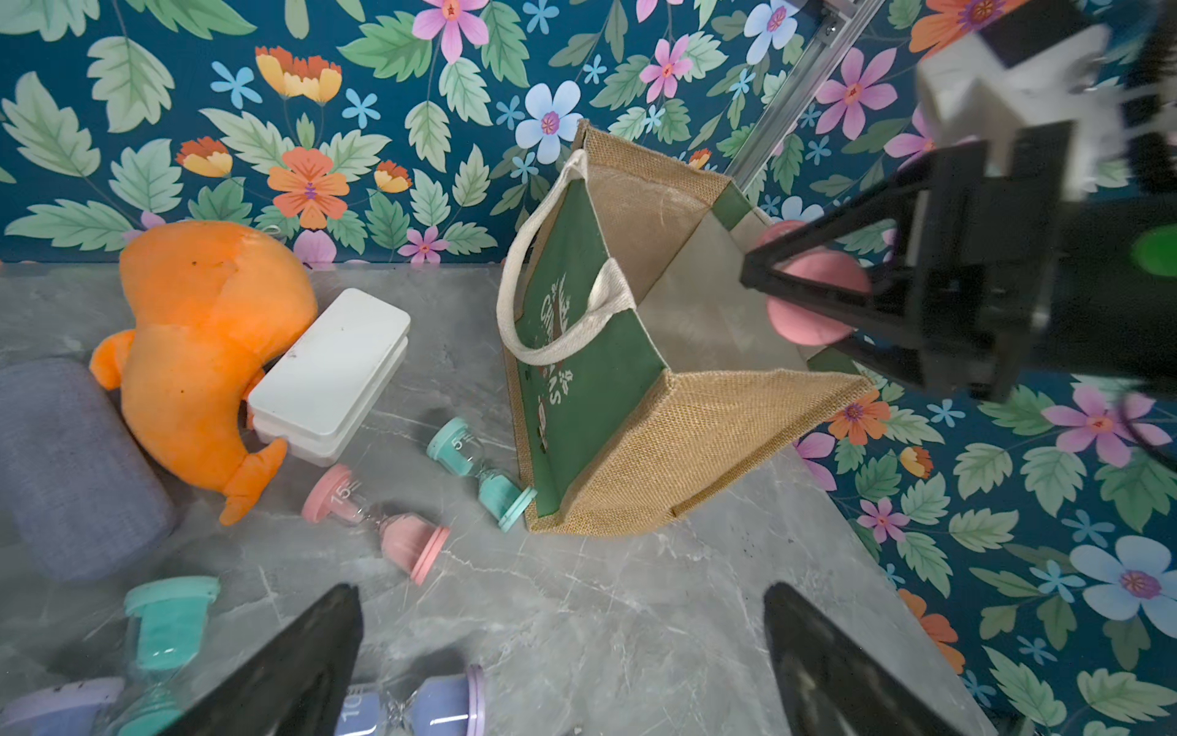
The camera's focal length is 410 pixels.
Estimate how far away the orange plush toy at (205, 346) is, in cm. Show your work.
Actual span ≈ 17.9 cm
Edges: (170, 470), (240, 225)
Span in the image = √((240 − 170)² + (470 − 225)²) = 255 px
Distance = focal length × actual span / span in the image = 410 × 17.9 / 255 = 28.8 cm
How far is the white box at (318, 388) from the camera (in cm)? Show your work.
Actual span ≈ 13.7 cm
Edges: (286, 438), (377, 299)
Span in the image = √((377 − 286)² + (438 − 299)²) = 166 px
Distance = focal length × actual span / span in the image = 410 × 13.7 / 166 = 33.8 cm
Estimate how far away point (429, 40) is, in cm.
36.2
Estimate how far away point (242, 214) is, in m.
0.405
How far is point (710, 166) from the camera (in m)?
0.630
